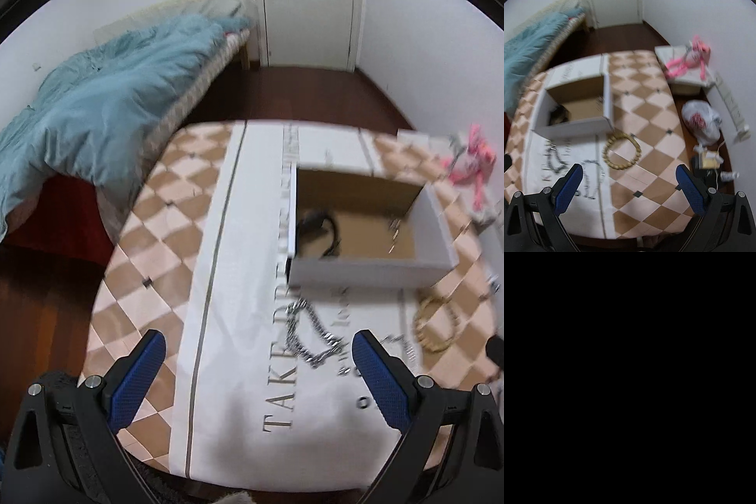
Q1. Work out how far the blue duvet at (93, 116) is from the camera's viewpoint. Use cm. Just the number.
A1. 30.7

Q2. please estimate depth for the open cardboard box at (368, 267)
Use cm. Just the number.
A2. 19.9

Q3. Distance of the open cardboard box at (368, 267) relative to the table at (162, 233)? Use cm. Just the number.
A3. 25.7

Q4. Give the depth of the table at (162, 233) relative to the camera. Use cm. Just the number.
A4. 30.9

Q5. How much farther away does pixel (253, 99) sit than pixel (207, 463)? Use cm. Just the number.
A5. 121.5

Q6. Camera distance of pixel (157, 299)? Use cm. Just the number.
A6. 26.2

